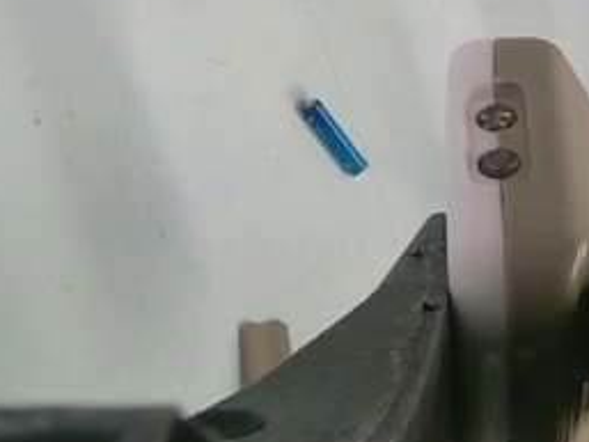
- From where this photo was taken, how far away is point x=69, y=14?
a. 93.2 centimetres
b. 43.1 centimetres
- b
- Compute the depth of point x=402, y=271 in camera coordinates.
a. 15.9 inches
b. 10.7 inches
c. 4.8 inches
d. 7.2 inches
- c
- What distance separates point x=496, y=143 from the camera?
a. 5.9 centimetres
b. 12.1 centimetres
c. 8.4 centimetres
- b
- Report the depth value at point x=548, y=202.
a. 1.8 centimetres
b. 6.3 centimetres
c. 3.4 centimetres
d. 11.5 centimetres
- d
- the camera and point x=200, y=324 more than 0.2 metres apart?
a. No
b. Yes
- b
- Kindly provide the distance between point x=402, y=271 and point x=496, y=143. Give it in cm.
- 1.9 centimetres
